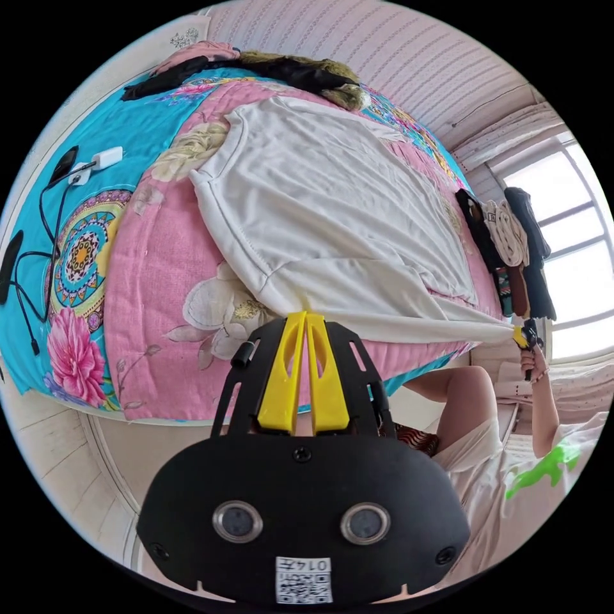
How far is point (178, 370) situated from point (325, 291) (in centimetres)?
17.4

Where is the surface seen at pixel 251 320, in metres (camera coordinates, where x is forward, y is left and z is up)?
(0.168, 0.054, -0.007)

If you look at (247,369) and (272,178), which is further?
(272,178)

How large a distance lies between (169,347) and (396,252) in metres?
0.317

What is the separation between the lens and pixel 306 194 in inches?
8.09

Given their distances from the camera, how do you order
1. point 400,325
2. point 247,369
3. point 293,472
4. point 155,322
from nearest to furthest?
point 293,472, point 247,369, point 155,322, point 400,325

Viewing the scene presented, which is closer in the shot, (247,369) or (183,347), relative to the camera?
(247,369)

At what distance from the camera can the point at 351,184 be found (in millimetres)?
249

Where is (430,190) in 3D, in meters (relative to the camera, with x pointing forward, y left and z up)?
(0.427, -0.402, 0.405)

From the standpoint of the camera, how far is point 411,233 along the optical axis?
0.965 ft

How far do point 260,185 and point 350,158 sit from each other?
0.729 feet

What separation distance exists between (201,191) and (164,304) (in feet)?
0.405

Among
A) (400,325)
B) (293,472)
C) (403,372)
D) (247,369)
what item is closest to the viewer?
(293,472)

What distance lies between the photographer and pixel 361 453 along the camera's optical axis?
1.78 inches

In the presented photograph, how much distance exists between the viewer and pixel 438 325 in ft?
0.933

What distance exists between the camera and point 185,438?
0.196m

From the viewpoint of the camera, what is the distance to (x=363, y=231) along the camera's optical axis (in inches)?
9.28

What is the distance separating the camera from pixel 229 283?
0.528 ft

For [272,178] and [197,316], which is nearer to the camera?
[197,316]

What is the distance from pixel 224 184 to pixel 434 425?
1.740 metres

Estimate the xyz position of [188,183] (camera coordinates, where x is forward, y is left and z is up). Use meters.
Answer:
(0.148, 0.138, 0.151)

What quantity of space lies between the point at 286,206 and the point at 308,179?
7.4cm

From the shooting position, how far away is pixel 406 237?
282 mm
